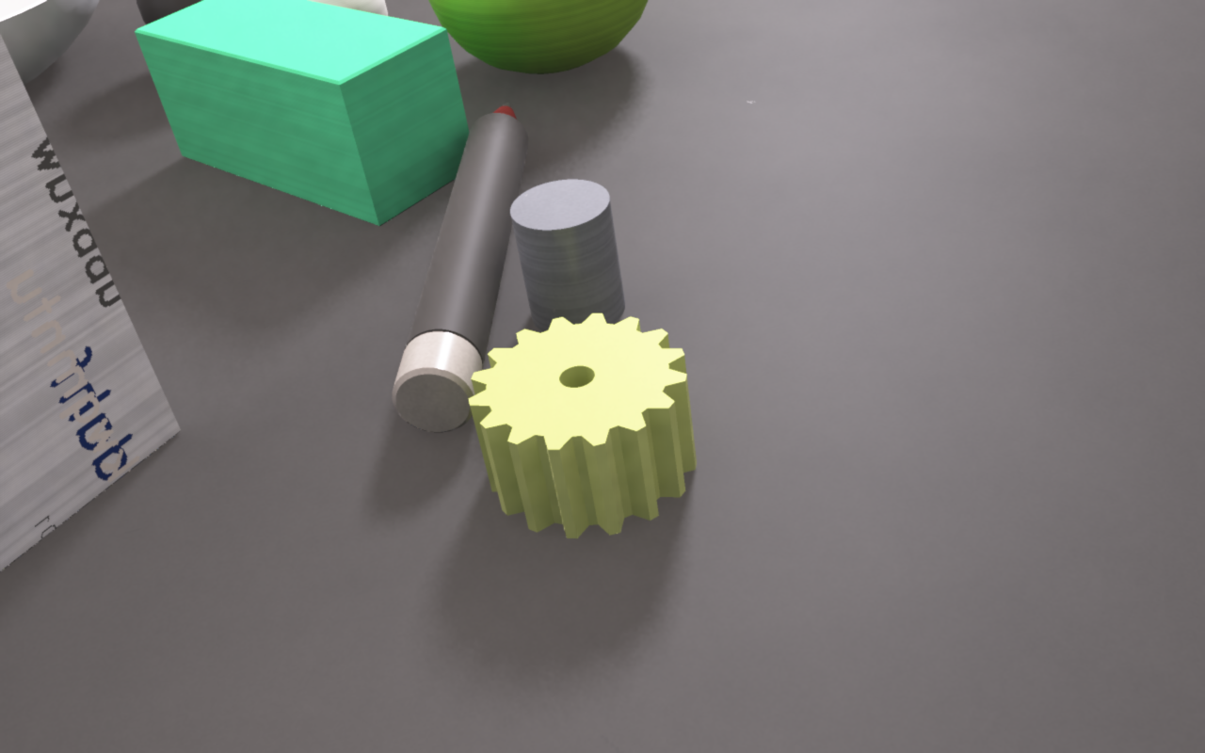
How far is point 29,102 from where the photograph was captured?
21.9cm

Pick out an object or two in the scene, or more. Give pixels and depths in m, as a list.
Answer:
- cylinder (569,252): 0.263 m
- marker (463,279): 0.272 m

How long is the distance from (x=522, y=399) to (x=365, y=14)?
0.173 metres

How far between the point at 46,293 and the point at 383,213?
0.115 metres

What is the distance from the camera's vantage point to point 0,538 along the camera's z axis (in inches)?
9.28

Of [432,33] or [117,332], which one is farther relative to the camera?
[432,33]

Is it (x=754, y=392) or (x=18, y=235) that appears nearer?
(x=18, y=235)

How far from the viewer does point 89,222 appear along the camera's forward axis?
1.181ft

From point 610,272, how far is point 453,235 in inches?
1.67

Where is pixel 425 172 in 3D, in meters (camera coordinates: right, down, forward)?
(-0.051, -0.059, 0.340)

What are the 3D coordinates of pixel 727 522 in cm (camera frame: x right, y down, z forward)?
(2.4, 2.8, 22.2)

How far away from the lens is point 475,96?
1.303ft

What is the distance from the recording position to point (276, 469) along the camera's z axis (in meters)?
0.253

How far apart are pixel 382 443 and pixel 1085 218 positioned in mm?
177

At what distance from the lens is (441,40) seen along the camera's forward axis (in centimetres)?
32.9

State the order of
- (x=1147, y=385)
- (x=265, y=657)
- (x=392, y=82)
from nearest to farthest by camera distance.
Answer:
1. (x=265, y=657)
2. (x=1147, y=385)
3. (x=392, y=82)

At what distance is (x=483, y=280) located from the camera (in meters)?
0.276

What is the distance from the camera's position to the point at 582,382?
0.762 feet
